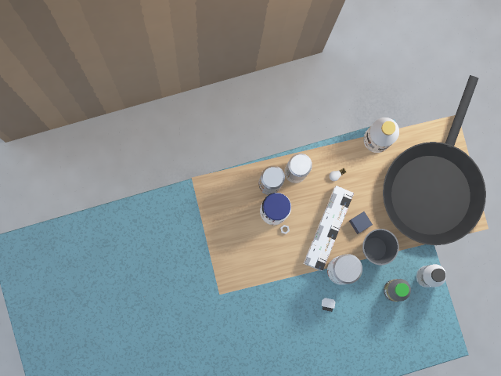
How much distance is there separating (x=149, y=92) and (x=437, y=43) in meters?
0.914

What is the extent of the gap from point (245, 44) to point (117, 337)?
2.968 feet

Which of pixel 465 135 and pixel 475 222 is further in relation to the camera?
pixel 465 135

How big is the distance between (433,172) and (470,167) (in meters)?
0.086

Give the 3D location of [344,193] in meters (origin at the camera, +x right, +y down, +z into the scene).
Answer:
(0.215, 0.014, 2.441)

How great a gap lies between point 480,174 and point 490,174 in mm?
840

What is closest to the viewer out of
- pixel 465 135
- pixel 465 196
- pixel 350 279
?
pixel 350 279

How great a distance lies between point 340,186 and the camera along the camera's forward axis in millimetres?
2480

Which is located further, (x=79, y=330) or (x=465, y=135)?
(x=465, y=135)

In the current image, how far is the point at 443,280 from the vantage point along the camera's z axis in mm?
2331

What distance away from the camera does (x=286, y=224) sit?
8.089 ft

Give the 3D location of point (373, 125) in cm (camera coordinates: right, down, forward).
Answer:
(27.6, -13.9, 237.3)

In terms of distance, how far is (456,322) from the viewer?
2456mm

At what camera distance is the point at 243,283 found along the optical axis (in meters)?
2.447

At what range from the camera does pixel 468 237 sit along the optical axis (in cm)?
324.0

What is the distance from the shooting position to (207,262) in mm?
2450

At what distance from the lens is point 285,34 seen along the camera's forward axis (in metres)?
2.892
